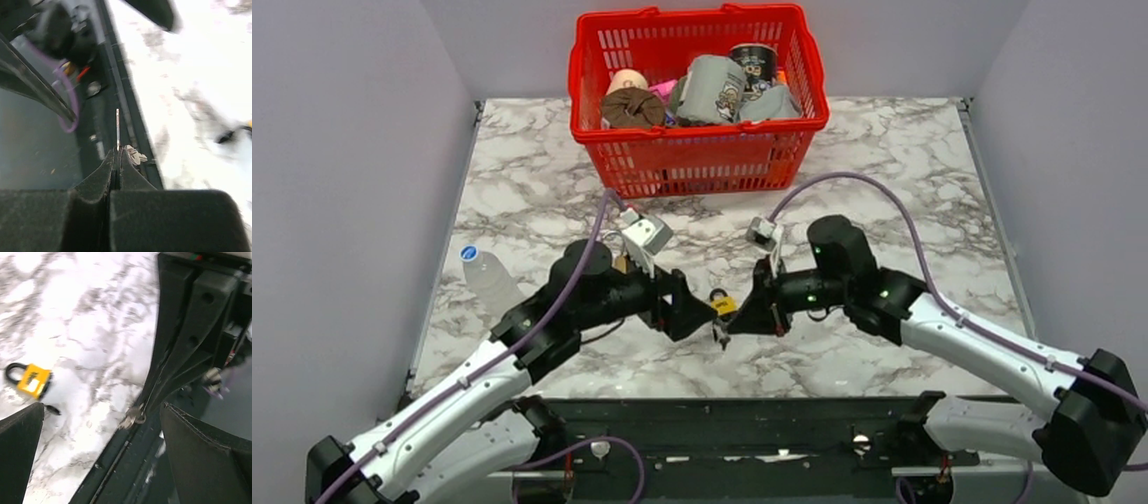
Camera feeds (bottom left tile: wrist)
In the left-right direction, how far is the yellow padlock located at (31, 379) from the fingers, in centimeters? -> 10.9 centimeters to the left to line up with the yellow padlock located at (31, 379).
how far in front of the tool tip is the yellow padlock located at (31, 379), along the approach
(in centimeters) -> 11.3 centimeters more.
